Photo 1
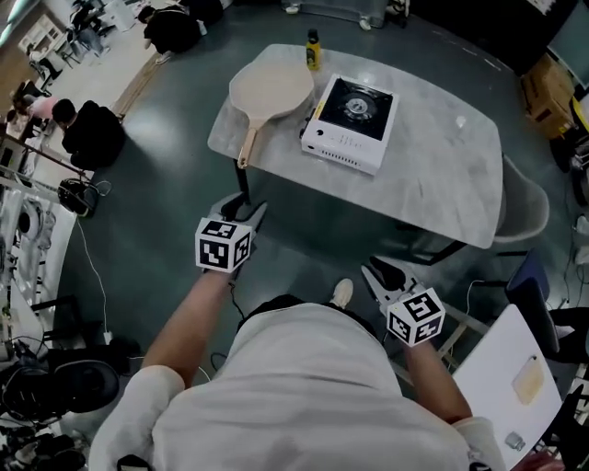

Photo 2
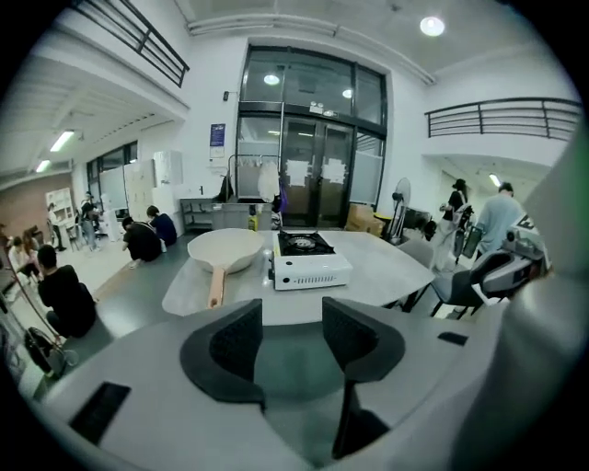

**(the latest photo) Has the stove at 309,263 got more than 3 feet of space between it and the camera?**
no

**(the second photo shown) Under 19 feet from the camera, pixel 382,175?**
yes

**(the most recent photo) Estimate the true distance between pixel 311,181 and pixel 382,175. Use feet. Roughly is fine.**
around 6 feet

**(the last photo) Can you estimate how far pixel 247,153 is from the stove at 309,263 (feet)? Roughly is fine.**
around 10 feet

